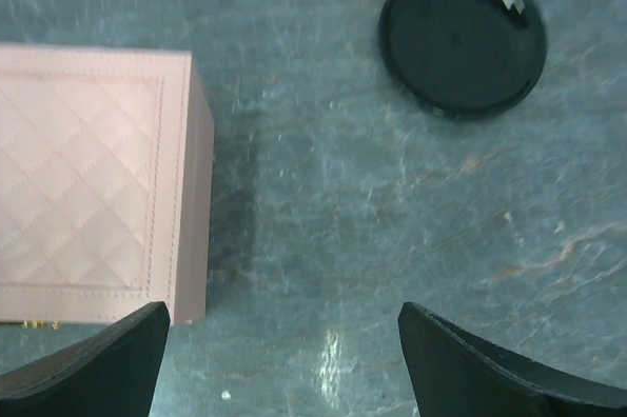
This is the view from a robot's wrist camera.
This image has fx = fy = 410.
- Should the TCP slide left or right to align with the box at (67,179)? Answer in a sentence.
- Relative to the gripper, the box at (67,179) is on the left.
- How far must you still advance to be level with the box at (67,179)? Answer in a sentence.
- Along where the gripper points, the separation between its tips and the box at (67,179) is 11.7 cm.
